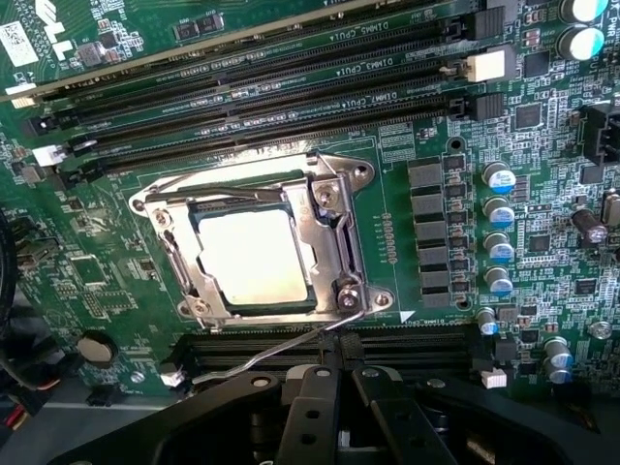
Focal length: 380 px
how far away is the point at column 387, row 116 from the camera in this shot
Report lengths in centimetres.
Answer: 12.0cm
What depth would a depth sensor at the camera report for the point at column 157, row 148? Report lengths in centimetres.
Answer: 14.3cm
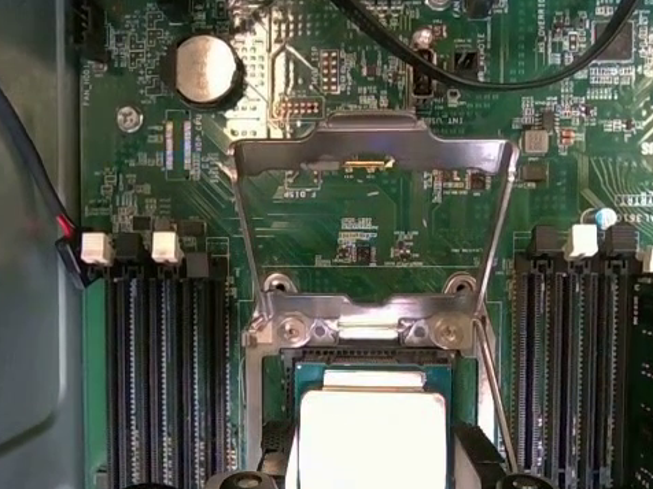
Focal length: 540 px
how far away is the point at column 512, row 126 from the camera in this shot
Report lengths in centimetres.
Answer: 16.4cm
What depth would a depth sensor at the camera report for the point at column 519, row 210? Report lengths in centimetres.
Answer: 16.3cm
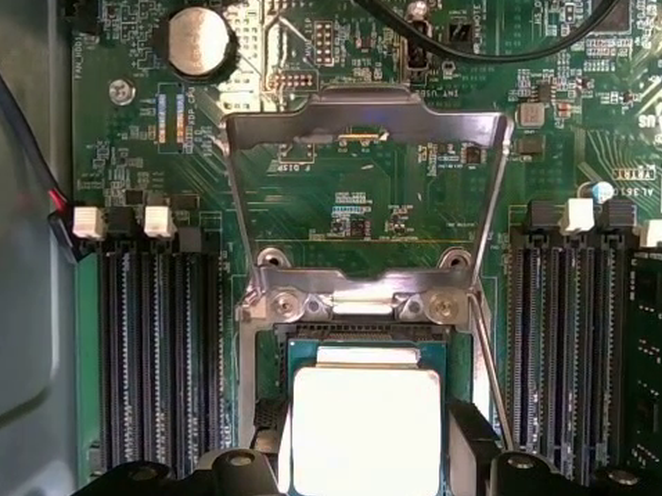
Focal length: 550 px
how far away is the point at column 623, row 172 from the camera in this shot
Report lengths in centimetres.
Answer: 16.1cm
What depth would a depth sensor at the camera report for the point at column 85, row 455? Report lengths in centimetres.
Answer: 17.1cm
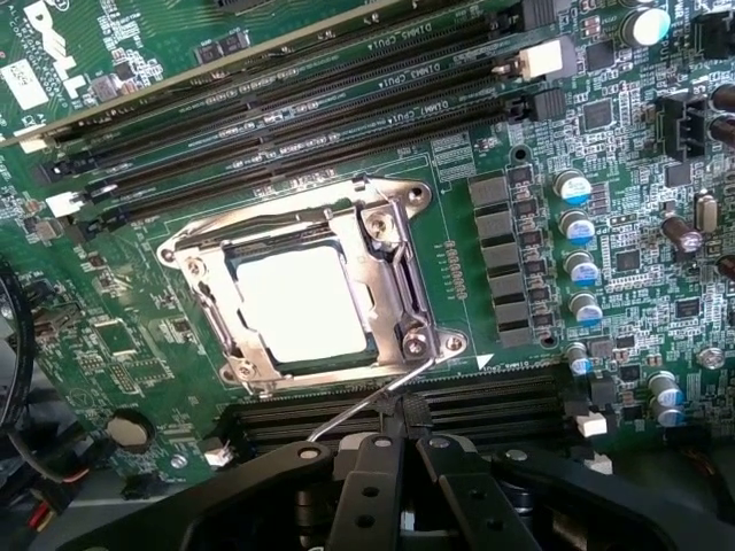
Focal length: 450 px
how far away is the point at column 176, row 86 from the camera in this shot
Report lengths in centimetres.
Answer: 13.6cm
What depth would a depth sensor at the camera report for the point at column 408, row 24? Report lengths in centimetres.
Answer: 11.9cm
